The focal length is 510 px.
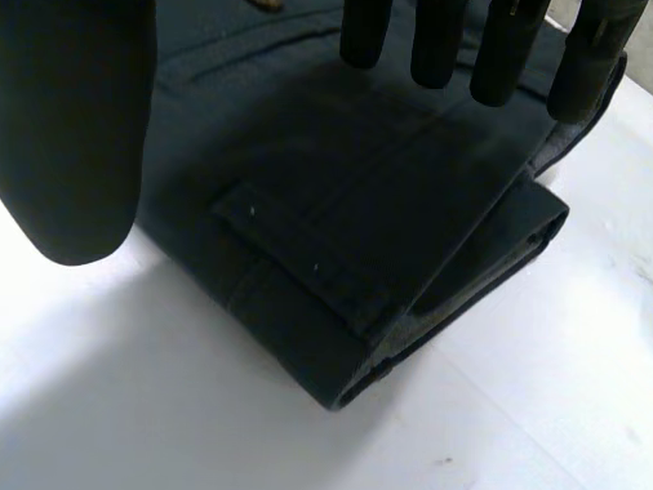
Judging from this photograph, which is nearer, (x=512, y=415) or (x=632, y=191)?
(x=512, y=415)

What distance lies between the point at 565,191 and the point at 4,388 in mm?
297

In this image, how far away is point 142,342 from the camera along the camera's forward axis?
149 mm

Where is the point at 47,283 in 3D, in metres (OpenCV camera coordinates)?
(-0.079, 0.011, 0.149)

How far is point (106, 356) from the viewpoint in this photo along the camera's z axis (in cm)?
14.3

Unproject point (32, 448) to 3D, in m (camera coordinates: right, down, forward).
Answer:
(-0.069, 0.048, 0.124)

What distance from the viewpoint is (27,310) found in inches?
5.61

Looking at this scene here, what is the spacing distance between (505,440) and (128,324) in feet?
0.427

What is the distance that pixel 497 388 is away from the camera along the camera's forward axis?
18.9cm

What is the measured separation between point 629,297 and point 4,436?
27.4cm

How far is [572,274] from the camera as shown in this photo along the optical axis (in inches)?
10.01

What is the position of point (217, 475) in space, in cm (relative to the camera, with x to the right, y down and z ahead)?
(-2.8, 6.0, 13.5)

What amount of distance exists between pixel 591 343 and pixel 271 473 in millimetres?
161

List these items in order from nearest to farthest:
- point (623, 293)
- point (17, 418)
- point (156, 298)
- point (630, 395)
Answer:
1. point (17, 418)
2. point (156, 298)
3. point (630, 395)
4. point (623, 293)

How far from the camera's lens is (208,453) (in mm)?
137

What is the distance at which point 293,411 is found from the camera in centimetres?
15.3

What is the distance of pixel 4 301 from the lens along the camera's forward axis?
0.142m

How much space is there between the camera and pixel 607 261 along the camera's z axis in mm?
275

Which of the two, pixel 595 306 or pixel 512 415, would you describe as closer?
pixel 512 415

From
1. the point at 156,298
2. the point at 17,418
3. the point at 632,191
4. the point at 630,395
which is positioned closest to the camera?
the point at 17,418

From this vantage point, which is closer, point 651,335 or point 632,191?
point 651,335

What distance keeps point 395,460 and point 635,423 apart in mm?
119

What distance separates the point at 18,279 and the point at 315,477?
3.93 inches
